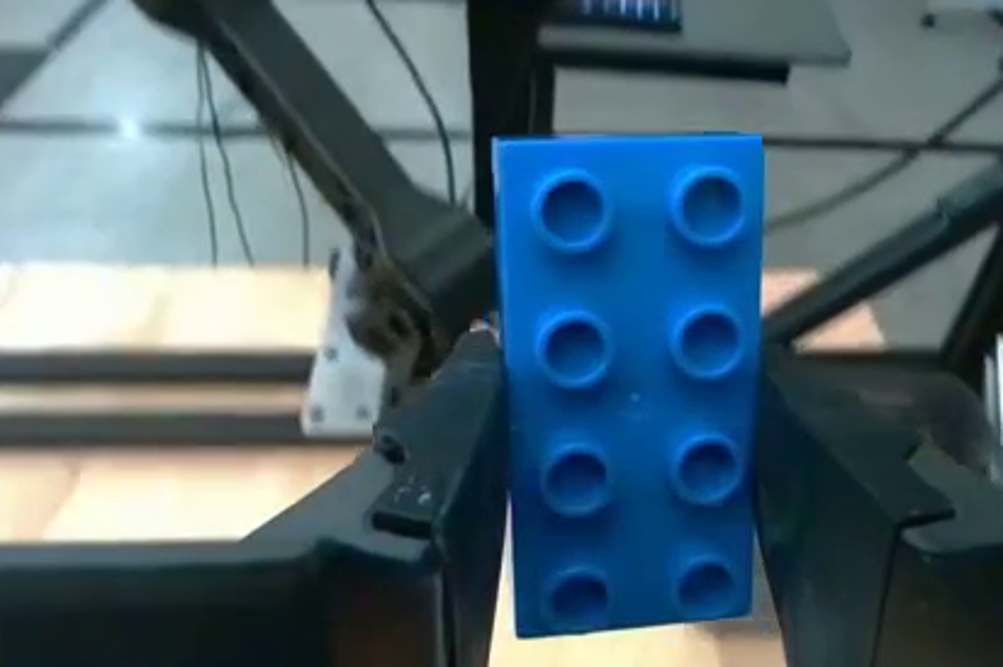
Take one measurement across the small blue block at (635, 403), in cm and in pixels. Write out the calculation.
Actual span ≈ 6.1 cm
Edge pixels: (628, 136), (641, 623)
Apparent span = √((641 − 628)² + (623 − 136)²) = 487 px
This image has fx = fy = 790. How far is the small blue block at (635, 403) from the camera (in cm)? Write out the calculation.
Depth = focal length × actual span / apparent span = 790 × 6.1 / 487 = 9.9 cm
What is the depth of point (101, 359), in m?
0.563
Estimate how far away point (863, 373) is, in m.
0.540
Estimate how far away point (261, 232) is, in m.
1.993
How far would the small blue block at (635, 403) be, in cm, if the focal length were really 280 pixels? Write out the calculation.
Depth = focal length × actual span / apparent span = 280 × 6.1 / 487 = 3.5 cm
